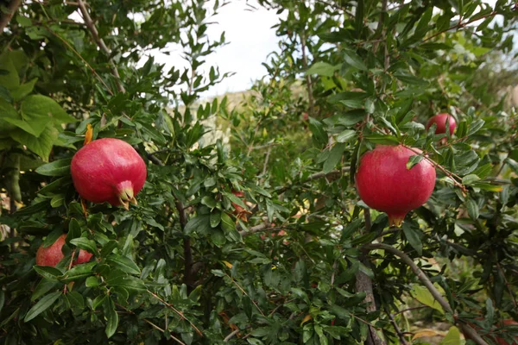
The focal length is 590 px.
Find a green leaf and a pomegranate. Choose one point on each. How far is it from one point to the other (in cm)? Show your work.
Green leaf: at (44, 109), depth ≈ 82.6 cm
Pomegranate: at (394, 181), depth ≈ 61.9 cm
Offset in the image plane ≈ 45.4 cm
Depth offset = 82.6 - 61.9 = 20.7 cm
Distance = √(offset in the image plane² + depth offset²) = √(45.4² + 20.7²) = 49.9 cm
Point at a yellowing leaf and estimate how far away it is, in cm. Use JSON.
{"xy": [427, 334], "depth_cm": 97.6}
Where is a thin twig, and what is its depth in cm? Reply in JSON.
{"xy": [459, 26], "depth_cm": 66.1}
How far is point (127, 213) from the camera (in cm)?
69.9
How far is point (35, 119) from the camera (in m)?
0.81
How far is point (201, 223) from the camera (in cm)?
68.1
